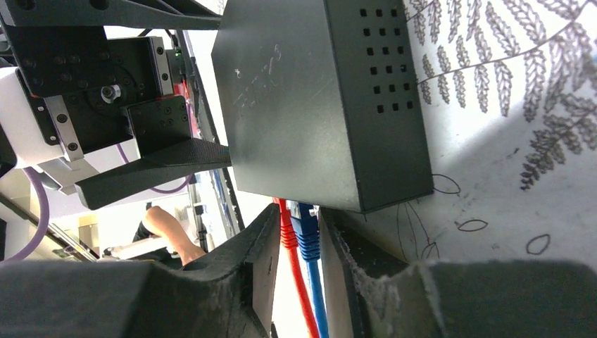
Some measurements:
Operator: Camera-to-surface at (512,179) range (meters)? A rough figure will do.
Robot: Roughly 0.07 m.
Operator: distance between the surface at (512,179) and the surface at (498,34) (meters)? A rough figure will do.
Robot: Roughly 0.03 m.
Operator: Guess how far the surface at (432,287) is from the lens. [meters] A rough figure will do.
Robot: Roughly 0.03 m.
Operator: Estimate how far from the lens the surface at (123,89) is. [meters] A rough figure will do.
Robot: Roughly 0.23 m.
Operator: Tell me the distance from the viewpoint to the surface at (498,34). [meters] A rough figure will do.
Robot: Roughly 0.06 m.
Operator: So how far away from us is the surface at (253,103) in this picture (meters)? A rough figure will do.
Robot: Roughly 0.14 m.
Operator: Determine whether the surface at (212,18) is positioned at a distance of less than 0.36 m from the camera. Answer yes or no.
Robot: Yes.
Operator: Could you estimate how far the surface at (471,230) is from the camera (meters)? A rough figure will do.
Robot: Roughly 0.08 m.
